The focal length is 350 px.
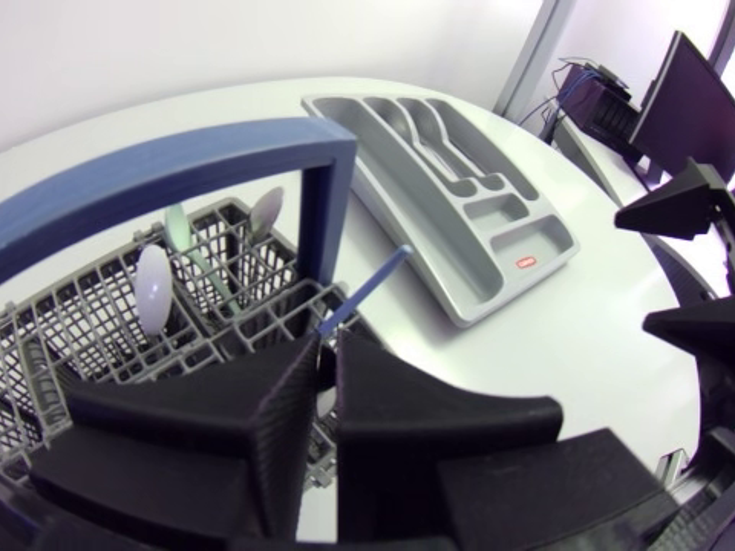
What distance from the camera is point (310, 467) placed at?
4.68 inches

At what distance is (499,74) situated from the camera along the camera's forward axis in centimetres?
101.0

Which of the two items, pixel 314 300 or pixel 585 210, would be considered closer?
pixel 314 300

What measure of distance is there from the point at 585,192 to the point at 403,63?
0.528m

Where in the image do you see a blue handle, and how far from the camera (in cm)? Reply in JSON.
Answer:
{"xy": [111, 199], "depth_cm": 5.2}

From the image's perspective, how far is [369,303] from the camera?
0.321 meters

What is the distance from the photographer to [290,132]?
0.299 feet

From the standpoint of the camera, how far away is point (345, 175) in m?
0.117

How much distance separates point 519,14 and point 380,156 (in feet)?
2.982

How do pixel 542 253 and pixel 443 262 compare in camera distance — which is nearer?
pixel 443 262

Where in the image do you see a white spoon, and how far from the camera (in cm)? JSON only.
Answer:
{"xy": [153, 276], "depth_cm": 11.3}

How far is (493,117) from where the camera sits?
0.744 meters

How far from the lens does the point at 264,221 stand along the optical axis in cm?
16.6

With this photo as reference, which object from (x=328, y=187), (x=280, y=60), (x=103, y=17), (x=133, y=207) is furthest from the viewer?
(x=280, y=60)

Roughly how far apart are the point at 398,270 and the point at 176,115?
0.396 meters

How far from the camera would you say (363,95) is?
0.469 metres

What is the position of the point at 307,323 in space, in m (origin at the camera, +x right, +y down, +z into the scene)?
(-0.027, 0.022, 0.155)

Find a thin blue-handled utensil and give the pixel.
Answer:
(371, 288)

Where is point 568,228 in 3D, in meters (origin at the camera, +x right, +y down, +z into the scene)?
(0.299, -0.063, 0.449)

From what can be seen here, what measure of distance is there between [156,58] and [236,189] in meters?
0.301
